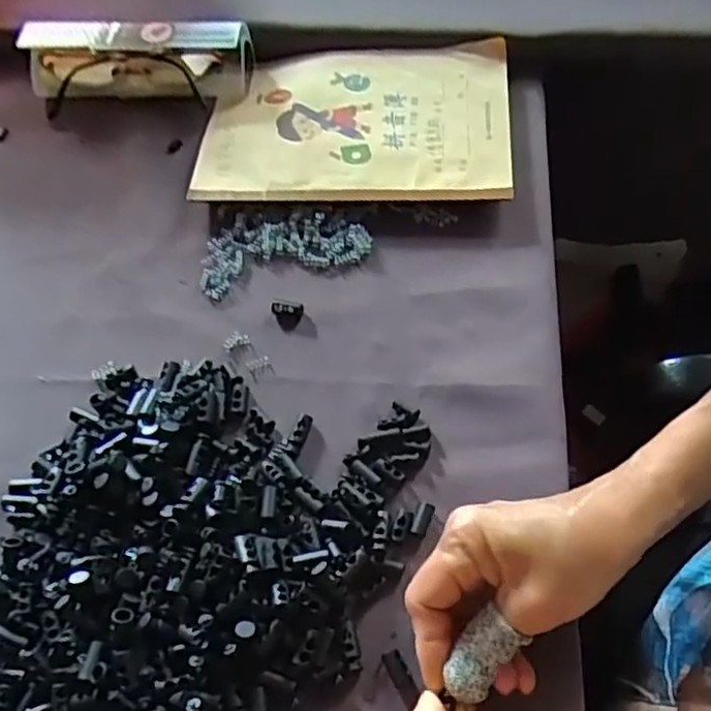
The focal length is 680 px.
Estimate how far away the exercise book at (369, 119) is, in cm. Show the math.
Edges: (199, 146), (511, 125)
Physical size ≈ 21.2 cm
Size in the image = √((511 − 199)² + (146 − 125)²) = 313 px
Distance from the camera = focal length × physical size / size in the image = 680 × 21.2 / 313 = 46.1 cm
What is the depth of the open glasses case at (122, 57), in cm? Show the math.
Edges: (17, 48), (253, 48)
Physical size ≈ 16.3 cm
Size in the image = 253 − 17 = 236 px
Distance from the camera = focal length × physical size / size in the image = 680 × 16.3 / 236 = 47.0 cm
